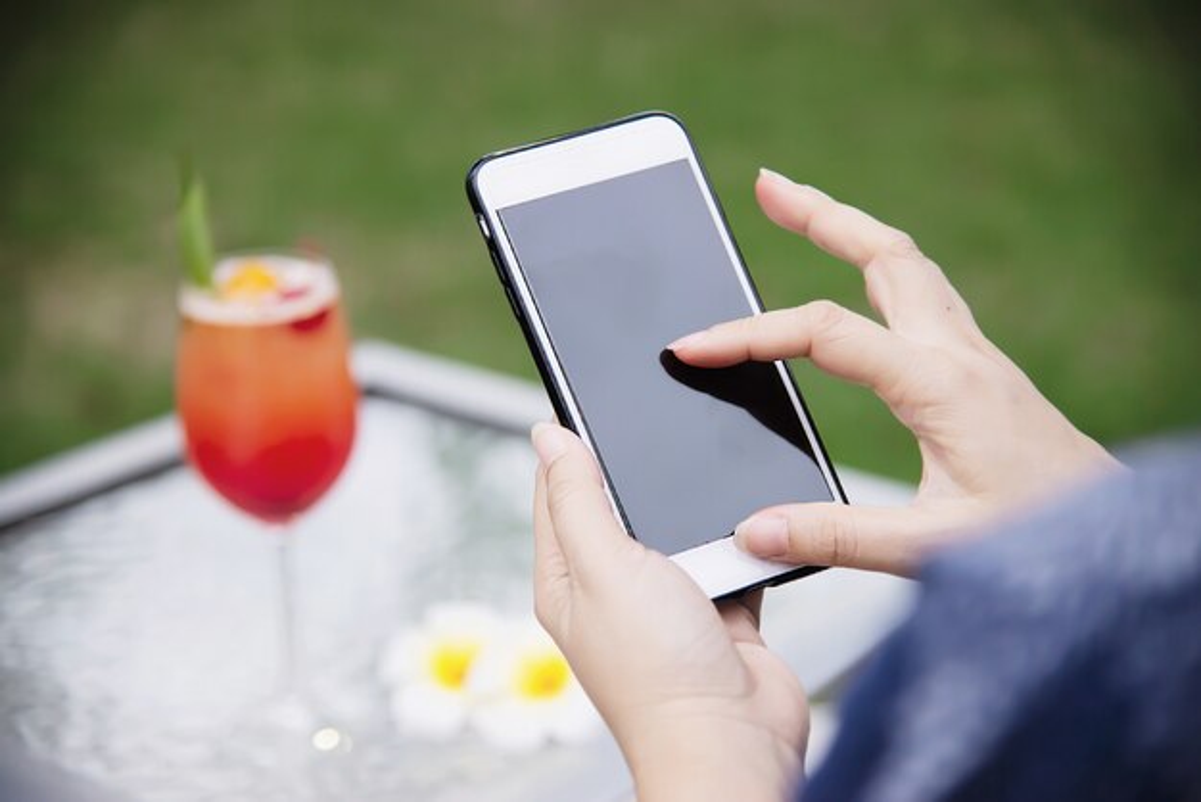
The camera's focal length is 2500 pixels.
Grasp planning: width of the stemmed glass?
6.1 centimeters

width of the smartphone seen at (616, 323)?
7.4 centimeters

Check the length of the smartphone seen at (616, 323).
15.9 centimeters

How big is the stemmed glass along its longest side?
17.2 centimeters

